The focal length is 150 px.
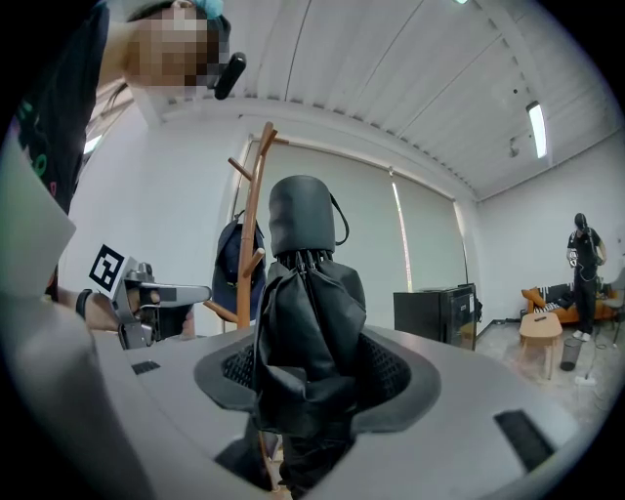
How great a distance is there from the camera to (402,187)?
5.850ft

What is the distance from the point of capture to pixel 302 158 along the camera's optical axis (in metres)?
1.437

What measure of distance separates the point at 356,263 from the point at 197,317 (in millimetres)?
1312

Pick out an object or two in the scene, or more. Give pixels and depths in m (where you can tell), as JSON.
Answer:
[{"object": "stand", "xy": [250, 224], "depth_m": 0.367}, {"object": "umbrella", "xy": [303, 321]}]

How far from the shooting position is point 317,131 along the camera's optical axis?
4.512 ft

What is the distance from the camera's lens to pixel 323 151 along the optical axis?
5.021 ft

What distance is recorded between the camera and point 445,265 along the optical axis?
69.22 inches

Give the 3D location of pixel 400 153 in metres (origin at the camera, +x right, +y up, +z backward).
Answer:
(1.165, 1.317, -1.625)

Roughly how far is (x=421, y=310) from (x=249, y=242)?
0.888 m

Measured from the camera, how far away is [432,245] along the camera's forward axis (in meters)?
1.724

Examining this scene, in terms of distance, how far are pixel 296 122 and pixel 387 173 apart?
1.315 m

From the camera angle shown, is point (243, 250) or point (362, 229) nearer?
point (243, 250)

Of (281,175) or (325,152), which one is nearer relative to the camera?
(281,175)

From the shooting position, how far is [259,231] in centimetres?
42.2

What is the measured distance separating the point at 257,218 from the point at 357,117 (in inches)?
66.45

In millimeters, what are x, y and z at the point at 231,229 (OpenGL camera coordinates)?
(-228, 59, -370)

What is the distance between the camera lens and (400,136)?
1549 mm

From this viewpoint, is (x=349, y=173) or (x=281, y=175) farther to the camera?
(x=349, y=173)
